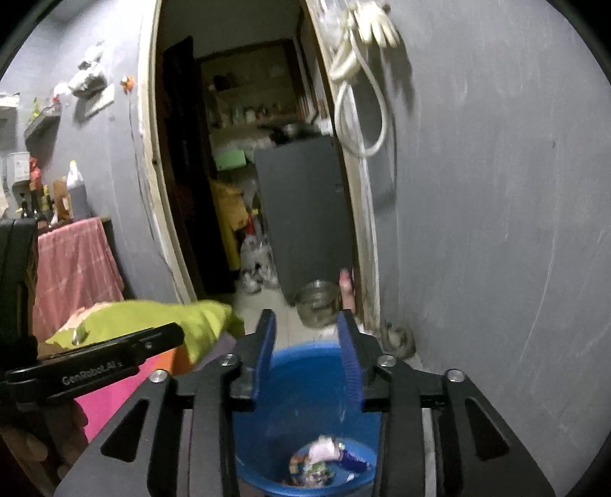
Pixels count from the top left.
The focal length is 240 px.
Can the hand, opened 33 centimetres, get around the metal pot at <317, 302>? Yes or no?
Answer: Yes.
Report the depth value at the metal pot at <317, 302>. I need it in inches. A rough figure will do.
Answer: 42 inches.
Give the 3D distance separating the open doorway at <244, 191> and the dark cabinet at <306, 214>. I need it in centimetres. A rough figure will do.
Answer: 85 centimetres.
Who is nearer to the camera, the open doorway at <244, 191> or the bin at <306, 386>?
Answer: The bin.
